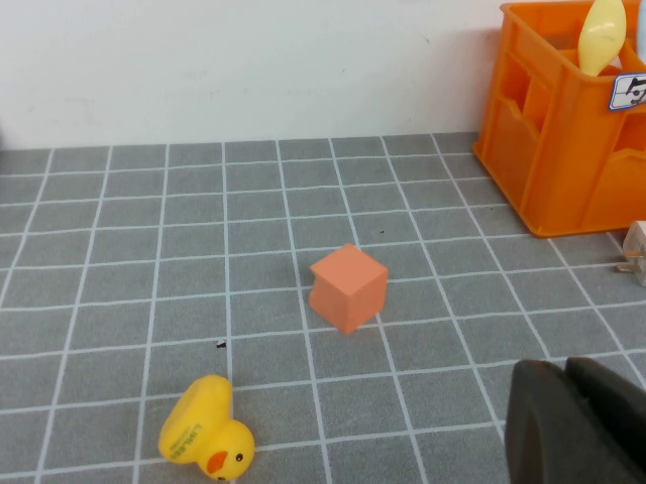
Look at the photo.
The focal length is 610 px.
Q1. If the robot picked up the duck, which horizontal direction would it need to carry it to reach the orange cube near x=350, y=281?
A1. Right

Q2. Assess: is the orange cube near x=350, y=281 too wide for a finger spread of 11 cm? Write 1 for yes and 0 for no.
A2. 0

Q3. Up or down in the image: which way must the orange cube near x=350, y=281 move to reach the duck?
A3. Down

